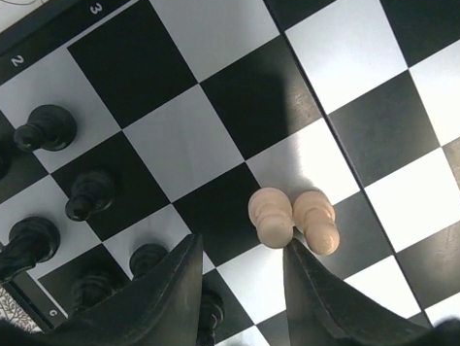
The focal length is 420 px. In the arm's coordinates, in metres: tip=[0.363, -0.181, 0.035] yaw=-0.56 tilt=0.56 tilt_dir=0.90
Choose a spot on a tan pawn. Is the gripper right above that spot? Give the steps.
Tan pawn: at (315, 217)
Going straight down, the gripper lands at: (243, 231)
Error right in the image ≈ 0.024 m
Error up in the image ≈ 0.012 m
Image right, in the arm's axes = (cos(yaw), sin(yaw)) = (cos(-0.56), sin(-0.56)) = (0.847, -0.531)
Image up, in the arm's axes = (-sin(yaw), cos(yaw)) = (0.531, 0.847)
Move = error right × image right + error up × image up = 0.024 × (0.847, -0.531) + 0.012 × (0.531, 0.847) = (0.027, -0.003) m
Target = tip + move = (0.363, -0.181) + (0.027, -0.003) = (0.390, -0.184) m
Distance to move = √(0.027² + (-0.003)²) = 0.027 m
Lined up (within 0.02 m)? 0.027 ≥ 0.02, so no
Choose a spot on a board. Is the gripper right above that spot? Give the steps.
Board: at (358, 76)
Going straight down, the gripper lands at: (243, 231)
Error right in the image ≈ 0.040 m
Error up in the image ≈ 0.058 m
Image right, in the arm's axes = (cos(yaw), sin(yaw)) = (cos(-0.56), sin(-0.56)) = (0.847, -0.531)
Image up, in the arm's axes = (-sin(yaw), cos(yaw)) = (0.531, 0.847)
Move = error right × image right + error up × image up = 0.040 × (0.847, -0.531) + 0.058 × (0.531, 0.847) = (0.065, 0.028) m
Target = tip + move = (0.363, -0.181) + (0.065, 0.028) = (0.428, -0.153) m
Distance to move = √(0.065² + 0.028²) = 0.071 m
Lined up (within 0.02 m)? 0.071 ≥ 0.02, so no
